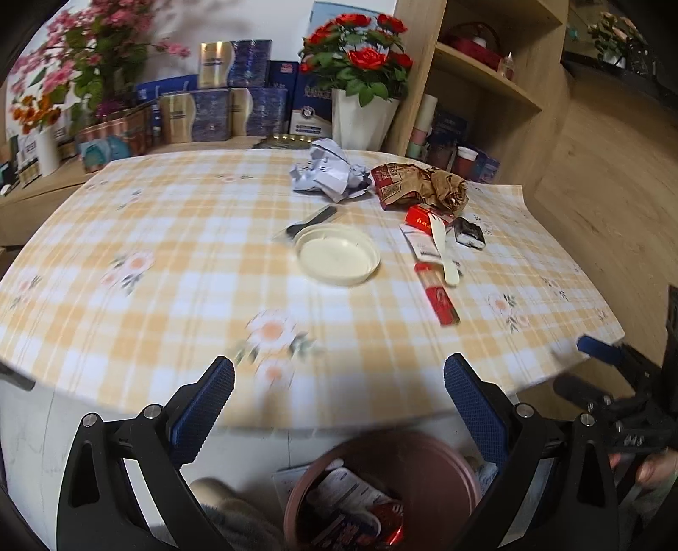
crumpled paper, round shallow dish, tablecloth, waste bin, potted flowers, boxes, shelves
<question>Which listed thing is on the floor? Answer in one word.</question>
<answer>Bin</answer>
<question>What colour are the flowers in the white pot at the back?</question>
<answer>Red with green leaves.</answer>
<question>Would you say the spot located at (337, 253) sits under 20 inches away from the camera? Answer yes or no.</question>
<answer>Yes.</answer>
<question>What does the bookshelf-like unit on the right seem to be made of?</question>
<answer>It seems to be made of light-coloured wood.</answer>
